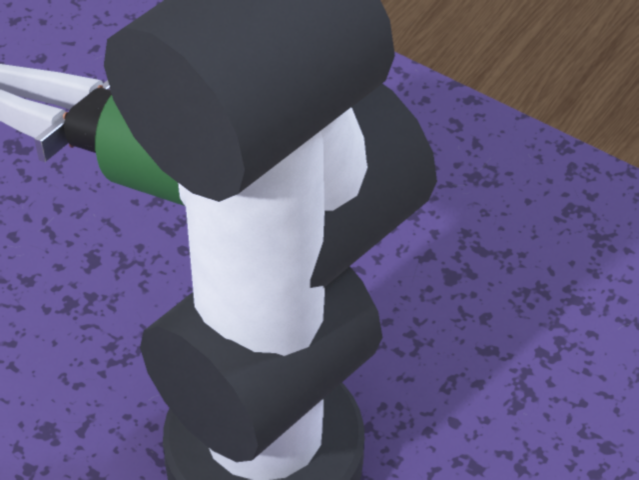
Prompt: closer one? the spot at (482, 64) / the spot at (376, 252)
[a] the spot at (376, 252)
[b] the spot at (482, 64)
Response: a

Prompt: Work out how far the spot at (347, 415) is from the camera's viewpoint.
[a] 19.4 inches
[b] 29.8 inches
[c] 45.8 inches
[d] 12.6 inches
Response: c

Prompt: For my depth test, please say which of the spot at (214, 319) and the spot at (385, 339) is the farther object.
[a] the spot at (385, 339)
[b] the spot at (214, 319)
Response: a

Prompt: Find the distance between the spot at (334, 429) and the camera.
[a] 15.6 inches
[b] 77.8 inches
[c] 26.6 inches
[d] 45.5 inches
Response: d

